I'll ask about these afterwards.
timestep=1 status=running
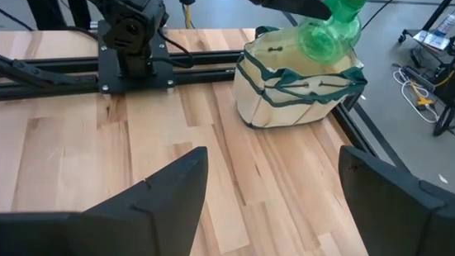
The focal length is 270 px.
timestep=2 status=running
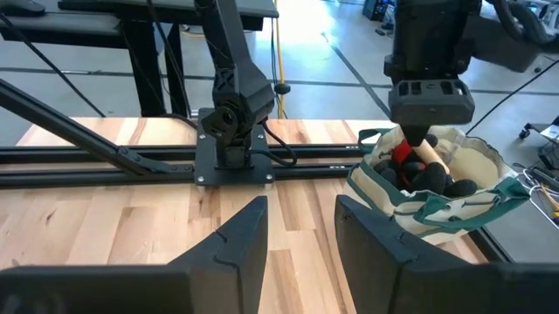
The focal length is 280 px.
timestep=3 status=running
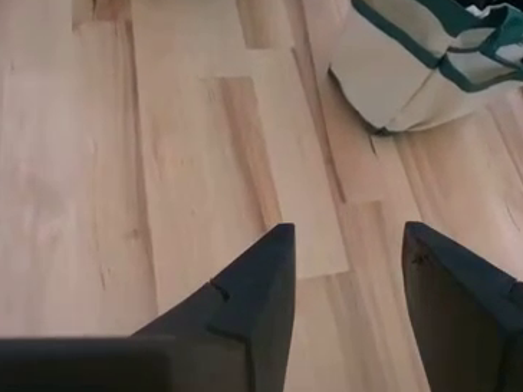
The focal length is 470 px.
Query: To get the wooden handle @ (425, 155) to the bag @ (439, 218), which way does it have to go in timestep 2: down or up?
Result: down
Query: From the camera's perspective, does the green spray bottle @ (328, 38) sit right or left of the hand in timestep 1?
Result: right
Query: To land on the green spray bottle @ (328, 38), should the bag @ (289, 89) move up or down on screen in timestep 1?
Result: up
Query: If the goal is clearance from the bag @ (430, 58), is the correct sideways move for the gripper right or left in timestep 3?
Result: left
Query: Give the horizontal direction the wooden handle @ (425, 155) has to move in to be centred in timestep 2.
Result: left
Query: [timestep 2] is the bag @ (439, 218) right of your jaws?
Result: yes
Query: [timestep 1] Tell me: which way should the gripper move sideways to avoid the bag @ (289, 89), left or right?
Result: left
